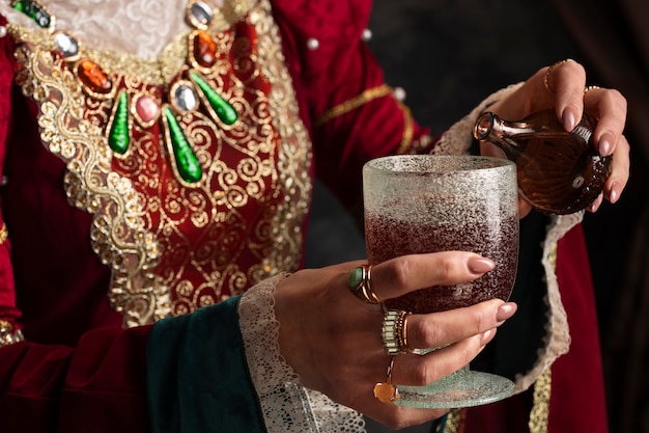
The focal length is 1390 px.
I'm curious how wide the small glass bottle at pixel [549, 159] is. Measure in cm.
I'd put it at 6.5 cm.

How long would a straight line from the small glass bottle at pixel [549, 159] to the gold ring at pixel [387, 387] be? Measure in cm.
18.3 cm or so.

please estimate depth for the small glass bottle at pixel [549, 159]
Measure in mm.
Close to 867 mm.

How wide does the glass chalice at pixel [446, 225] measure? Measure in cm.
8.5 cm, roughly.

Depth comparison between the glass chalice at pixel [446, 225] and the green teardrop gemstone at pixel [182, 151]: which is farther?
the green teardrop gemstone

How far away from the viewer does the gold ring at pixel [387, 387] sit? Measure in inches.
Close to 31.4 in.

